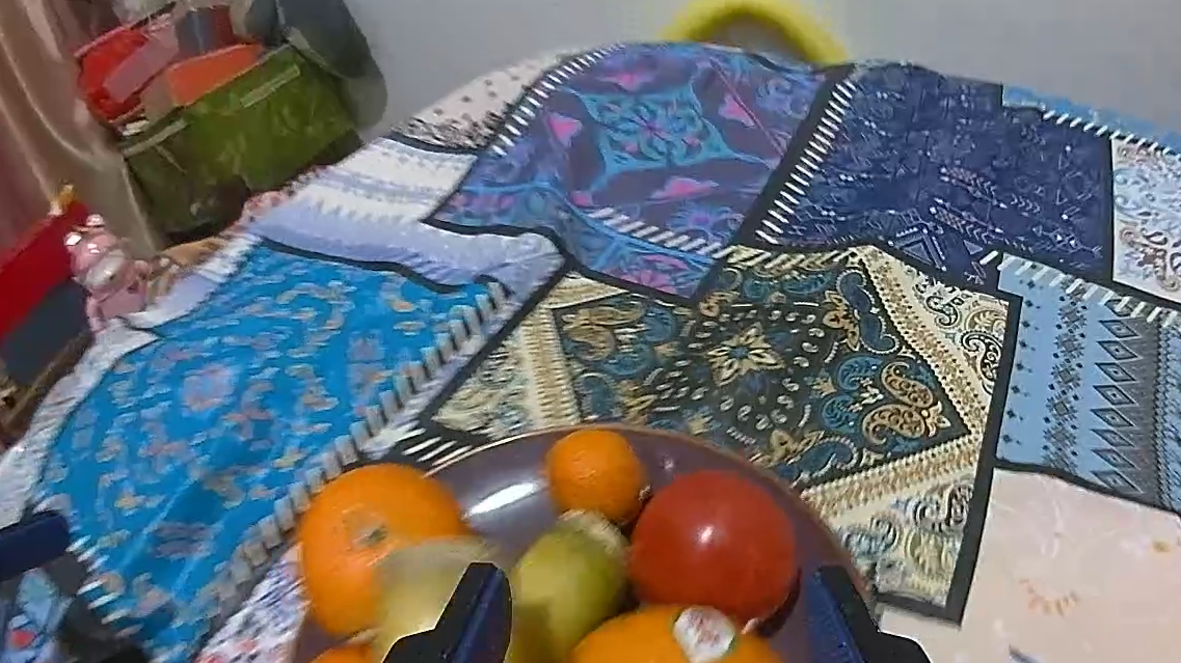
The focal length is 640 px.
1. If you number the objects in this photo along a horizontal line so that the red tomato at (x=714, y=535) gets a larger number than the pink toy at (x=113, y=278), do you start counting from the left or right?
left
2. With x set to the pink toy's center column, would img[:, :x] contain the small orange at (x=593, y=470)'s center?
no
